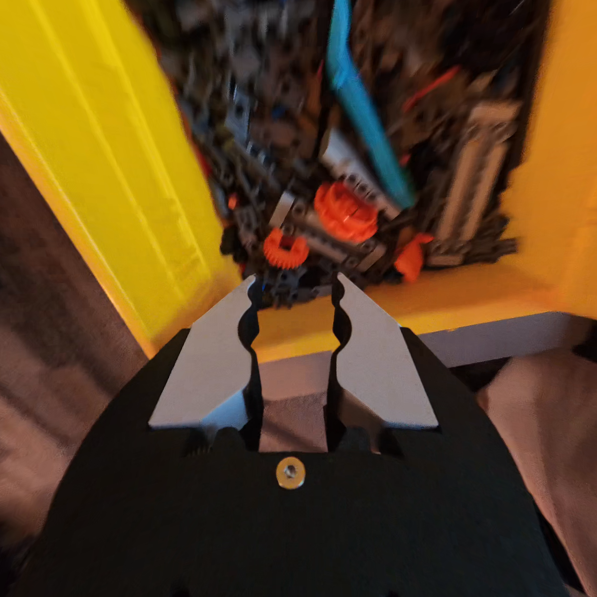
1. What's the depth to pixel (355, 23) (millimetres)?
Looks like 114 millimetres.
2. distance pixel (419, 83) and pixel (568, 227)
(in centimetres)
10.8 centimetres
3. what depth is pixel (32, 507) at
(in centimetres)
Approximately 172.1 centimetres.
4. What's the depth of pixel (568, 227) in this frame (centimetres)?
Looks like 13.2 centimetres.
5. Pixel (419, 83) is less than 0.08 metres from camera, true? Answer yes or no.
No
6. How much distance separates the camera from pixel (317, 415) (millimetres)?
Around 1304 millimetres.
